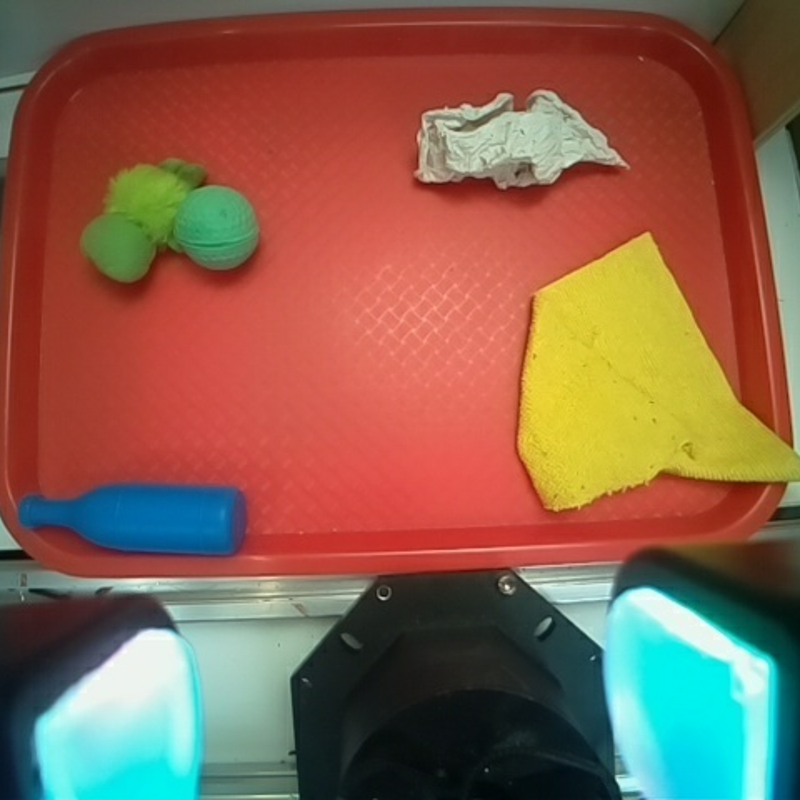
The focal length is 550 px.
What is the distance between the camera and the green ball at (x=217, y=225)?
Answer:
25.3 cm
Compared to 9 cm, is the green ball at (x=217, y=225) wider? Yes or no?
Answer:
No
